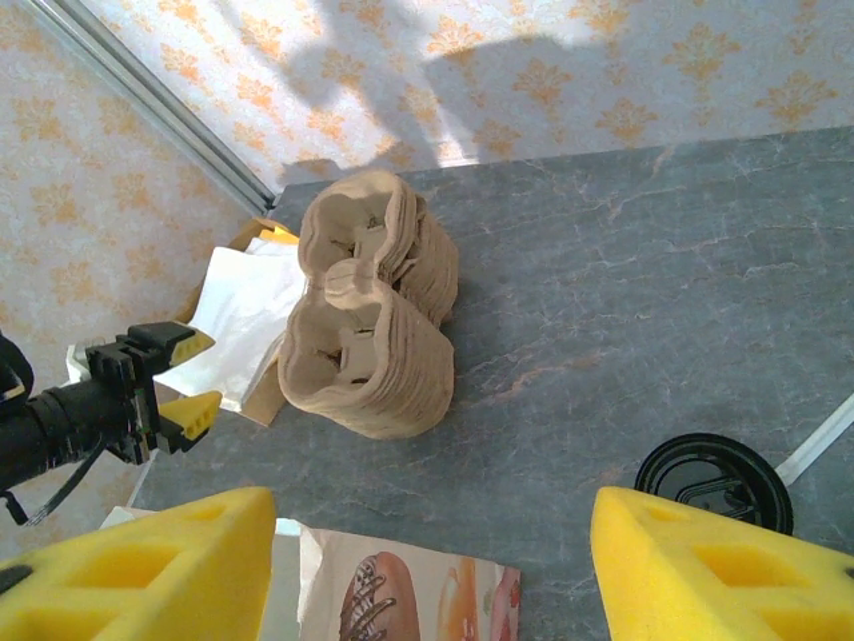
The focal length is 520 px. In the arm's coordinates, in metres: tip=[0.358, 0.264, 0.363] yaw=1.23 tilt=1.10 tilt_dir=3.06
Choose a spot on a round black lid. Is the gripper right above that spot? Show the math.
Round black lid: pixel (713, 482)
Where the gripper would land: (660, 619)
Gap right in the image ~ 0.055 m
Gap up in the image ~ 0.077 m
Image right, in the arm's axes = (cos(yaw), sin(yaw)) = (cos(1.23), sin(1.23)) = (0.334, 0.942)
Image up, in the arm's axes = (-sin(yaw), cos(yaw)) = (-0.942, 0.334)
Move = gap right * image right + gap up * image up = 0.055 * (0.334, 0.942) + 0.077 * (-0.942, 0.334) = (-0.054, 0.078) m
Target = tip + move = (0.358, 0.264) + (-0.054, 0.078) = (0.304, 0.342) m
Distance to move = sqrt((-0.054)**2 + 0.078**2) = 0.095 m
Lined up (within 0.02 m)? 0.095 >= 0.02, so no
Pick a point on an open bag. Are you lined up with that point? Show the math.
Open bag: pixel (402, 594)
Where the gripper would land: (660, 619)
Gap right in the image ~ -0.089 m
Gap up in the image ~ 0.003 m
Image right, in the arm's axes = (cos(yaw), sin(yaw)) = (cos(1.23), sin(1.23)) = (0.334, 0.942)
Image up, in the arm's axes = (-sin(yaw), cos(yaw)) = (-0.942, 0.334)
Move = gap right * image right + gap up * image up = -0.089 * (0.334, 0.942) + 0.003 * (-0.942, 0.334) = (-0.033, -0.083) m
Target = tip + move = (0.358, 0.264) + (-0.033, -0.083) = (0.325, 0.181) m
Distance to move = sqrt((-0.033)**2 + (-0.083)**2) = 0.089 m
Lined up (within 0.02 m)? 0.089 >= 0.02, so no
